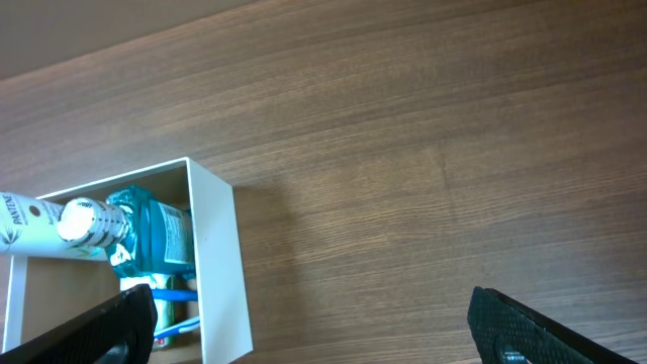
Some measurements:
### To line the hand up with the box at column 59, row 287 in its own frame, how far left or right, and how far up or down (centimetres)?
27.6 centimetres to the left, 17.3 centimetres down

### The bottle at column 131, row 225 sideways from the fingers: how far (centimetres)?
14.9 centimetres to the left

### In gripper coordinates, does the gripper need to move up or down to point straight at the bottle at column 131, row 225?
down

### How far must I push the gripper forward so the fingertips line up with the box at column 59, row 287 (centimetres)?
19.0 centimetres

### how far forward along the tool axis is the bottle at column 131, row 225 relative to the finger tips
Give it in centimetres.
14.5 centimetres

